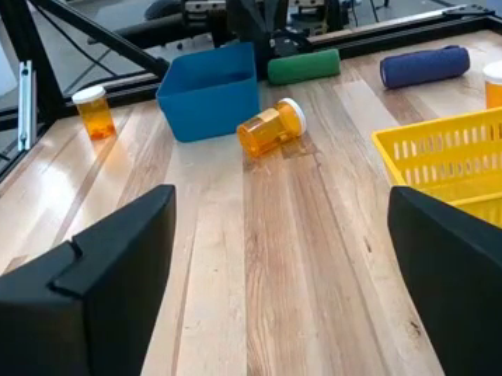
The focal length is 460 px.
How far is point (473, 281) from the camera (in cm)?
7.3
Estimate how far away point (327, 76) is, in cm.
69.3
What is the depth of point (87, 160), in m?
0.595
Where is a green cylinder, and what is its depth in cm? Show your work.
Location: (303, 66)
Opposite edges: (267, 74), (340, 60)
Size in the image = √((340 − 267)² + (74 − 60)²) = 74 px
Actual size ≈ 11.3 cm
Depth = focal length × actual size ÷ size in the image = 460 × 11.3 ÷ 74 = 70.2 cm
